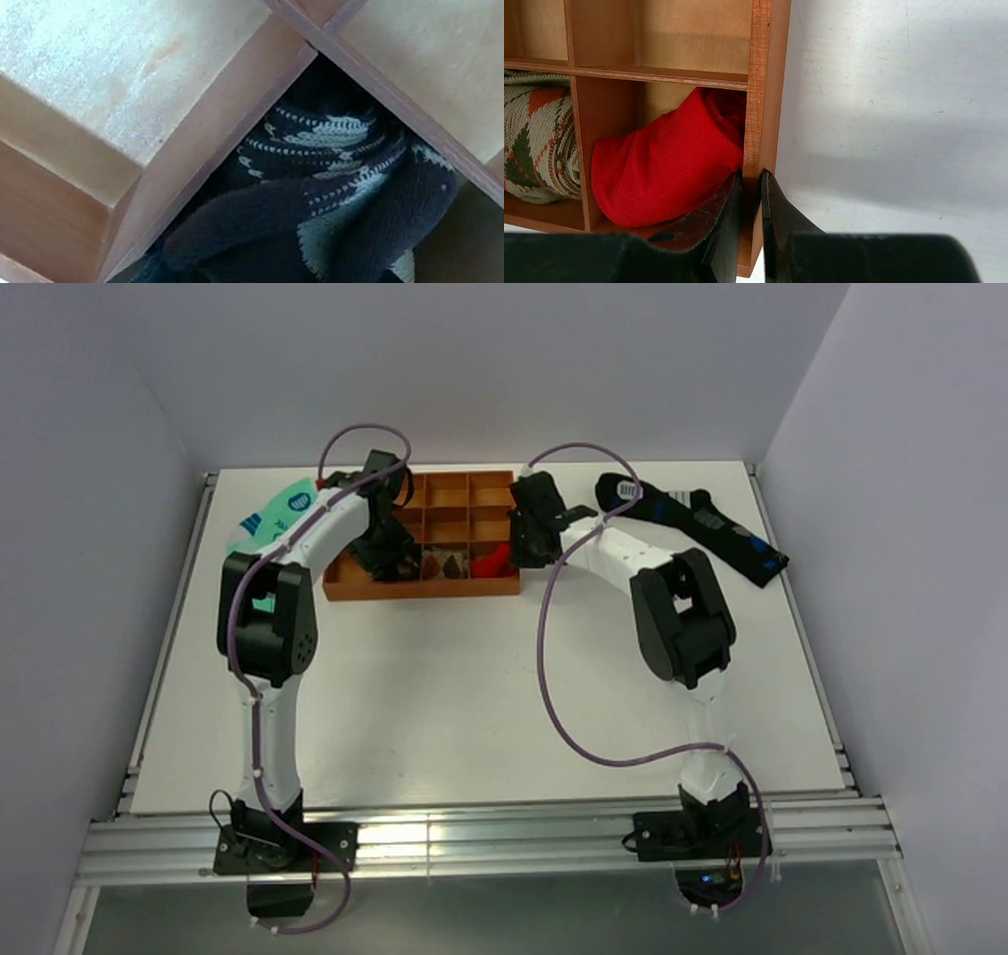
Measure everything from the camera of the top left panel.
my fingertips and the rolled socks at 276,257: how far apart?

1.9 cm.

